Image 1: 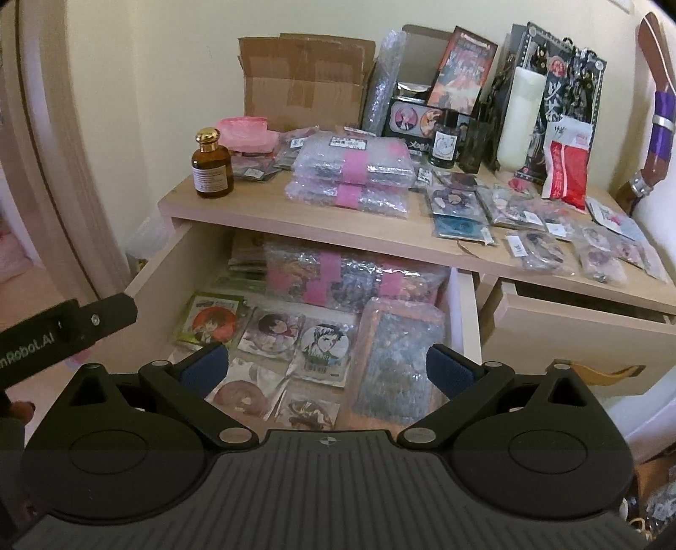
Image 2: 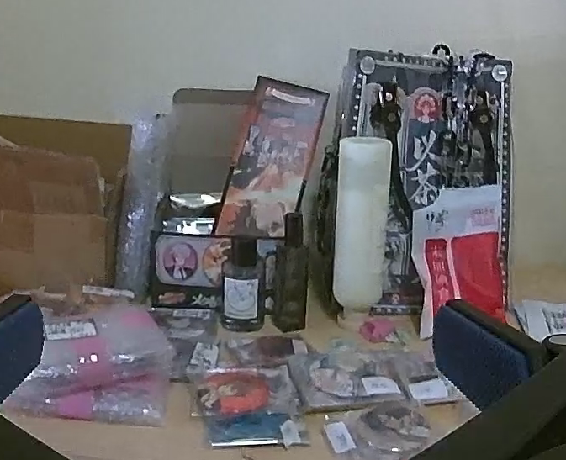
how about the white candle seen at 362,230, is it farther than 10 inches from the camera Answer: yep
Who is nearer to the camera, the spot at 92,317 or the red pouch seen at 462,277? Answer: Pretty sure it's the spot at 92,317.
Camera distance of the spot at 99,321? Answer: I'd say 17.8 inches.
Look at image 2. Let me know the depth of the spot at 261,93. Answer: Estimated at 27.4 inches.
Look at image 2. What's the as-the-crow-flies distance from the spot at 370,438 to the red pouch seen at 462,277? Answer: Somewhere around 9.1 inches.
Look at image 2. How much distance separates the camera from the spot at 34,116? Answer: Looks like 27.6 inches.
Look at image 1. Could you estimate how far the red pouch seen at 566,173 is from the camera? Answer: Its depth is about 14.5 inches.
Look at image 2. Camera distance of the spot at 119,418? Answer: Somewhere near 16.8 inches.
